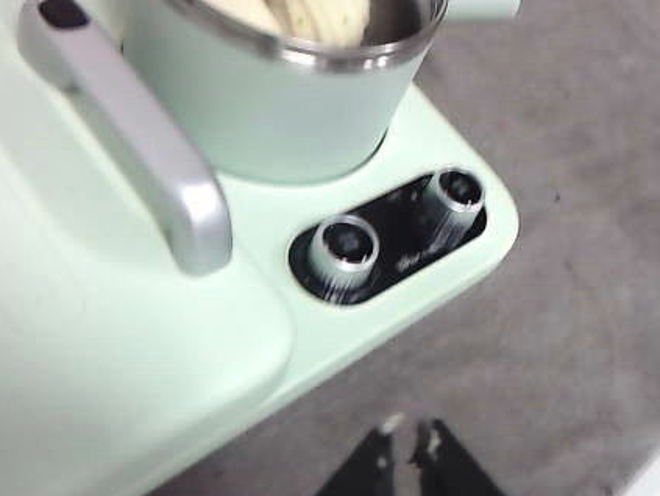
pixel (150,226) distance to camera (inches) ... 12
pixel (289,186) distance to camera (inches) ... 15
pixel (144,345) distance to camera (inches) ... 11
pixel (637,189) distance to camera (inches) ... 22
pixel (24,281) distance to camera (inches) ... 11
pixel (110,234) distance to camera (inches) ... 12
